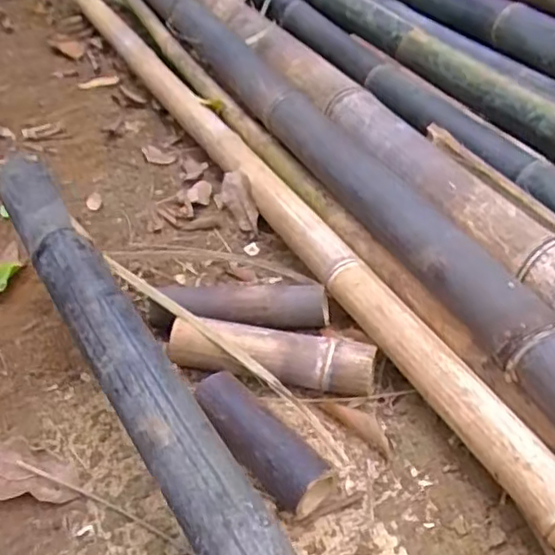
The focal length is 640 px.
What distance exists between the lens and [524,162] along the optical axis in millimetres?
975

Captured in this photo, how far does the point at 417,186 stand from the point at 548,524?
48.9 centimetres

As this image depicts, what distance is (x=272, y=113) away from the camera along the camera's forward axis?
1021 millimetres

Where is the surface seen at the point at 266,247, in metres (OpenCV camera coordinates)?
(-0.017, -0.047, 0.995)

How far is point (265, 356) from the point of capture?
763 mm

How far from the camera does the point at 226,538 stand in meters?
0.47

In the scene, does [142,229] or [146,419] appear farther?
[142,229]

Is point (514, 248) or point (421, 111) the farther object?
point (421, 111)

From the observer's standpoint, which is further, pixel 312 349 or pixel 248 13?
pixel 248 13

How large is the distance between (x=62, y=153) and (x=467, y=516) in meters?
1.00

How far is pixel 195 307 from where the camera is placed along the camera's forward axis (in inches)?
33.34

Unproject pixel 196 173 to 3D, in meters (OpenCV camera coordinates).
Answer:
(-0.145, -0.187, 1.151)

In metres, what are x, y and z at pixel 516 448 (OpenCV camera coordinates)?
(0.232, 0.166, 0.618)

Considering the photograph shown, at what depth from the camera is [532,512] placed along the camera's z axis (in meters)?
0.59

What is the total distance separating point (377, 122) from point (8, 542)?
2.576 ft

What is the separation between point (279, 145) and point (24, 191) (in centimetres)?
41.4

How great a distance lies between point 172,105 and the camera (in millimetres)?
1260

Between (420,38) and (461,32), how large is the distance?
13.6cm

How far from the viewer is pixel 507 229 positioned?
2.712ft

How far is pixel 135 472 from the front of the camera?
715 mm

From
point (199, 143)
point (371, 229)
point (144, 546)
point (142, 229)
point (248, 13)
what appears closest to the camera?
point (144, 546)

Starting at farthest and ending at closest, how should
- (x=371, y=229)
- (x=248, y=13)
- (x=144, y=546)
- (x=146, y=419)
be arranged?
1. (x=248, y=13)
2. (x=371, y=229)
3. (x=144, y=546)
4. (x=146, y=419)

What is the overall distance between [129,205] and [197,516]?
0.71m
